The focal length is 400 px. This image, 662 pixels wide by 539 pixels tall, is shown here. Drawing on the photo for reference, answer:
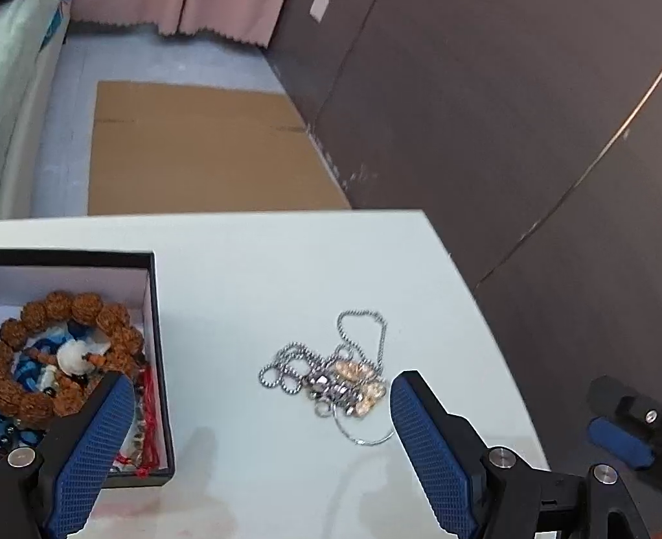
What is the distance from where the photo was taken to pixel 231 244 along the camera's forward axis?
0.300 meters

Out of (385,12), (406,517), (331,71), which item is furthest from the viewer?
(331,71)

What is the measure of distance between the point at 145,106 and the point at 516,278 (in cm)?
109.7

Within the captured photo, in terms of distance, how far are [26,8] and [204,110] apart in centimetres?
72.2

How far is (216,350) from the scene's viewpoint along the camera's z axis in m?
0.244

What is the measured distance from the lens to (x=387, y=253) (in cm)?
36.7

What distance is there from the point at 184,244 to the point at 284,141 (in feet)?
3.261

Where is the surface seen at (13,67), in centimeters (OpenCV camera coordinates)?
(-42.3, -28.8, 36.6)

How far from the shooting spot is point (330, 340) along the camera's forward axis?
0.288m

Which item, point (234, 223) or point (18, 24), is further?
point (18, 24)

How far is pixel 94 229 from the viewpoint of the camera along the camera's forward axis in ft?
0.828

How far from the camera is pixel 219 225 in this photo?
1.002 ft

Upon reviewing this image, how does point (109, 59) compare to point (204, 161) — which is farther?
point (109, 59)

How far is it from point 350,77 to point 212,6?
0.741 metres

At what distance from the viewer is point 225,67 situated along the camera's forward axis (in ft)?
4.460

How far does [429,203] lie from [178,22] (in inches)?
47.88

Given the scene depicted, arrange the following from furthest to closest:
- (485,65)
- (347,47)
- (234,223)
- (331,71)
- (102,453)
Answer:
(331,71)
(347,47)
(485,65)
(234,223)
(102,453)

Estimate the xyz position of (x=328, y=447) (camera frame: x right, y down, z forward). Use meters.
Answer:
(0.002, 0.113, 0.238)

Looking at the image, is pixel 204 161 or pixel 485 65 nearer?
pixel 485 65

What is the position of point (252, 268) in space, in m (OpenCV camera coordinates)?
(-0.059, -0.001, 0.295)

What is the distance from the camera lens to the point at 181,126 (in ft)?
3.440

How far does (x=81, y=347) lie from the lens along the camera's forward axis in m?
0.174

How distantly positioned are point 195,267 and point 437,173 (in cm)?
70.5
